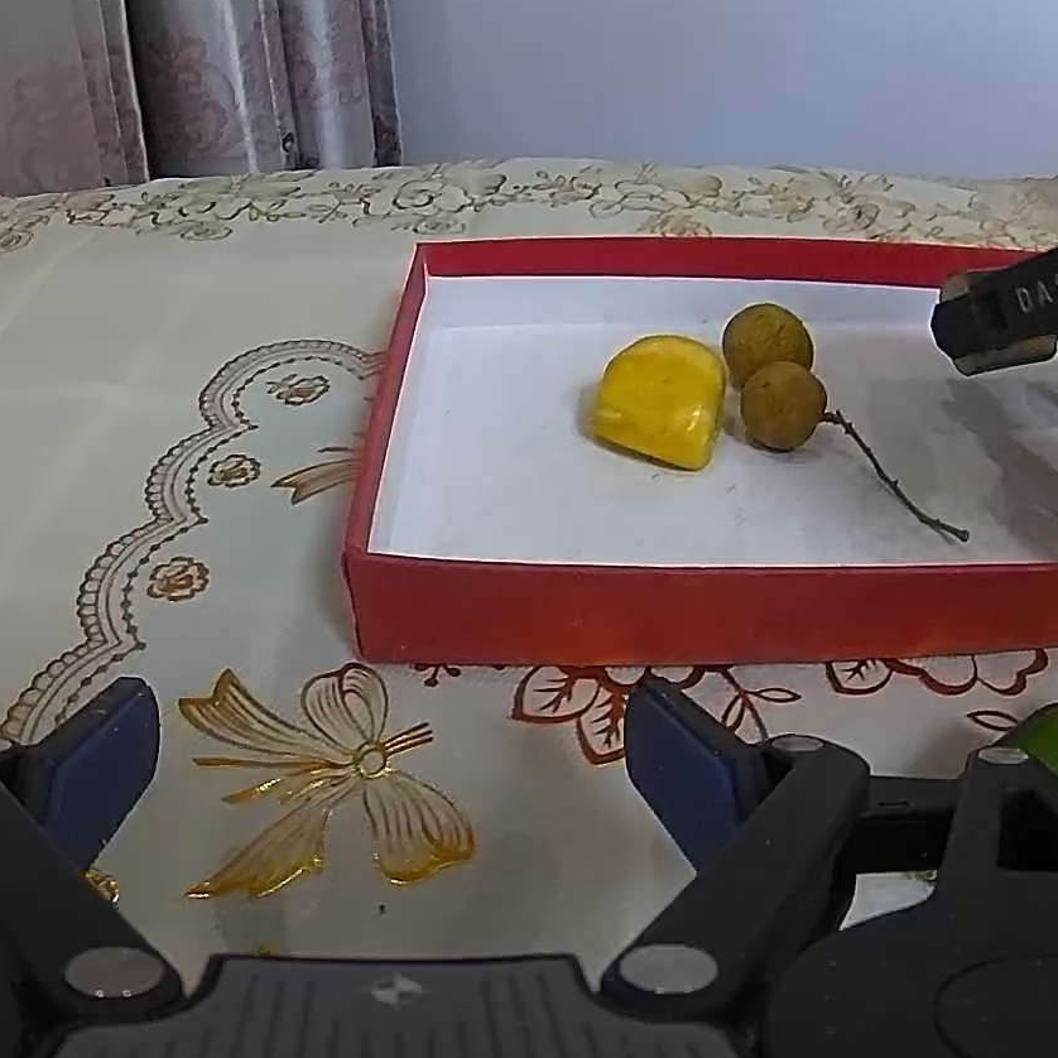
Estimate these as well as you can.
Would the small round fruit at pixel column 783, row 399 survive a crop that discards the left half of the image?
Yes.
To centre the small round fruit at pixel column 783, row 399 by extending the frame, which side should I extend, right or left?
Right.
